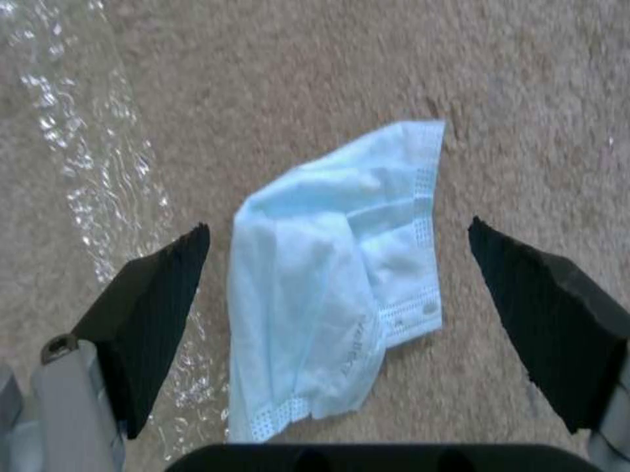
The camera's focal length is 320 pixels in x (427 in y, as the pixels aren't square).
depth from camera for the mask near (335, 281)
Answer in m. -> 0.145m.
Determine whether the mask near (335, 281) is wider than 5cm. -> Yes.
